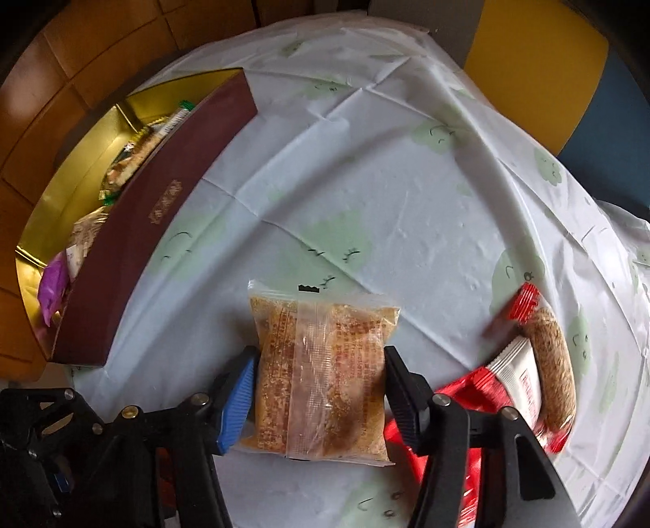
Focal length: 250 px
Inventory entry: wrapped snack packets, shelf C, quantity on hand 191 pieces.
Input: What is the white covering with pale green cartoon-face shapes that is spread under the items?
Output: A tablecloth
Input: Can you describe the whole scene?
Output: A black gripper is positioned around a clear-wrapped, tan packaged item on a table with a white patterned cloth. To the right are packets with red and clear wrapping, and to the upper left is an open maroon box with a gold interior holding a few wrapped items. Brown tiled flooring shows at the upper left.
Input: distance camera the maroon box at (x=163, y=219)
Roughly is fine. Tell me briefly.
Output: 15cm.
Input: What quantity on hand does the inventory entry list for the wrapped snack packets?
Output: The entry lists 191 pieces on hand.
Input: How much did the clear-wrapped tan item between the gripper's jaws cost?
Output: Can't tell from the photo
